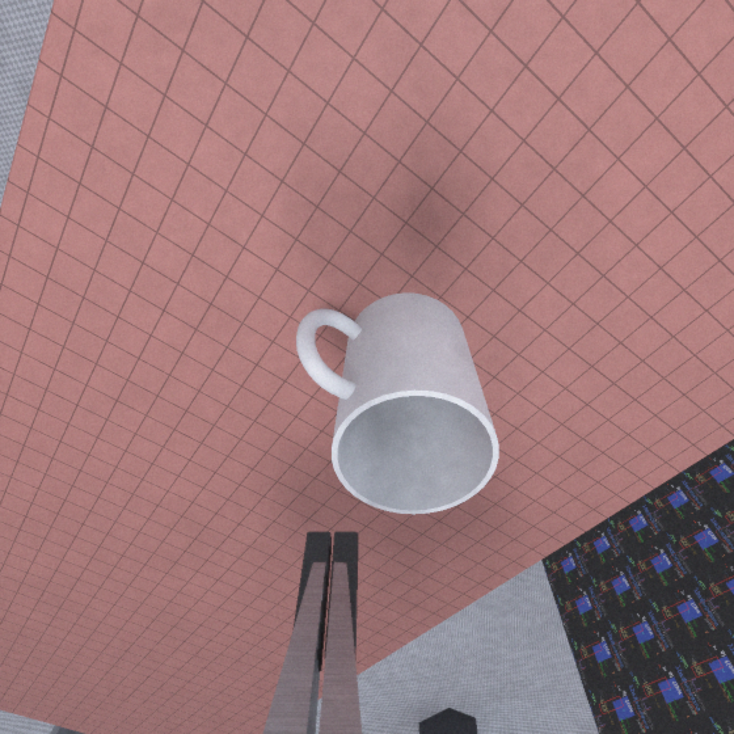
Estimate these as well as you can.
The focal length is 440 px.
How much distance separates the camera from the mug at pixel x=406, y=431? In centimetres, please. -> 29.8 centimeters
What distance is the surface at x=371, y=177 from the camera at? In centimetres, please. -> 25.8 centimeters
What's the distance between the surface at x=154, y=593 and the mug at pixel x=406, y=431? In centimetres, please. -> 39.1 centimeters
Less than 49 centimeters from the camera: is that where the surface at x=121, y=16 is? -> yes
